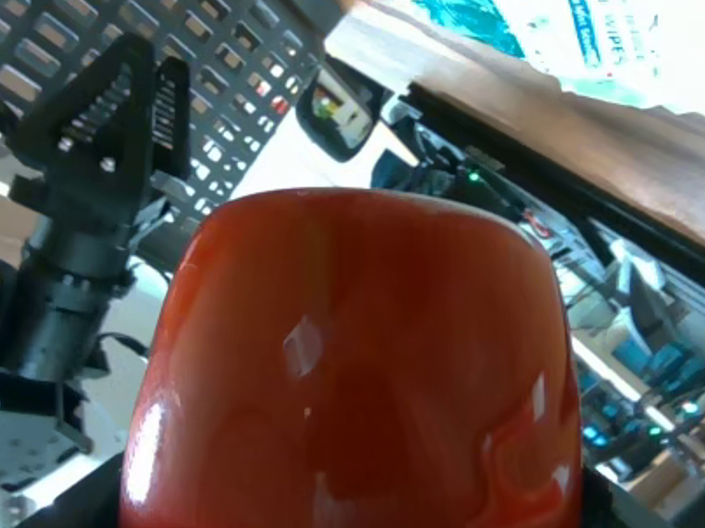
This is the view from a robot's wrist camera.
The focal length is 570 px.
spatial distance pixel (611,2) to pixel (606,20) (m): 0.006
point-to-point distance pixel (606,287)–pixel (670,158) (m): 0.148
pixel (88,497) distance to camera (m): 0.072
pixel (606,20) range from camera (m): 0.139
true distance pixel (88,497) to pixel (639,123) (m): 0.244
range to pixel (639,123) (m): 0.239
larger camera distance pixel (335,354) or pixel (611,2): pixel (611,2)
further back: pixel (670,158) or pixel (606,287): pixel (606,287)
